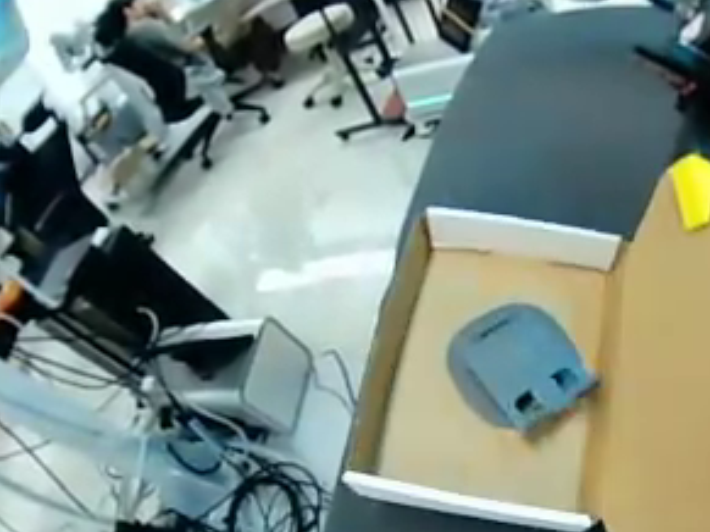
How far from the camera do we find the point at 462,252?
1.326 ft

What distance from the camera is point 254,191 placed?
2332mm

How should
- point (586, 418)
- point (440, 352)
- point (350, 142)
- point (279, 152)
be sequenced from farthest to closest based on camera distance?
1. point (279, 152)
2. point (350, 142)
3. point (440, 352)
4. point (586, 418)

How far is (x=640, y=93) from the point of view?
18.62 inches

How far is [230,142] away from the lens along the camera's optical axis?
9.487ft

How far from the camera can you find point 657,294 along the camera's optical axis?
0.831 feet

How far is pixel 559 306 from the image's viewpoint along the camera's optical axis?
347 mm

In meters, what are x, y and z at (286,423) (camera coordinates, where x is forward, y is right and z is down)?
(1.224, -0.180, 0.369)

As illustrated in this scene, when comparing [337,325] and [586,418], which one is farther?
[337,325]

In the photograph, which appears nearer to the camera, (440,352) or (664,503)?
(664,503)

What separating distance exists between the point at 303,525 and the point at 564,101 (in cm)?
99.5

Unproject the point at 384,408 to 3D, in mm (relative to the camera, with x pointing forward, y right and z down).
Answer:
(347, 19, 98)

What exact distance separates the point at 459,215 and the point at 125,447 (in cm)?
97.0

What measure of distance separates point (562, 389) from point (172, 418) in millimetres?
1190

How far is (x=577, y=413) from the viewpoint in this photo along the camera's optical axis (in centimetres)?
29.3

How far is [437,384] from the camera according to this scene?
0.35 metres

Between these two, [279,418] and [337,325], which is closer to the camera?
[279,418]

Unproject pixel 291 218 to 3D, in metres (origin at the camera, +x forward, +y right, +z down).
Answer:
(2.023, -0.257, -0.193)

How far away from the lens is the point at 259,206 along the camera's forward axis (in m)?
2.22

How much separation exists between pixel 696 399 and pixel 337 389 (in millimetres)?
1125

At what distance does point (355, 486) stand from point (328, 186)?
70.70 inches

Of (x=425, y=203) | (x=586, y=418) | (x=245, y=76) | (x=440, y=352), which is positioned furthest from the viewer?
(x=245, y=76)

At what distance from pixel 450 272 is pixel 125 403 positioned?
1.74m
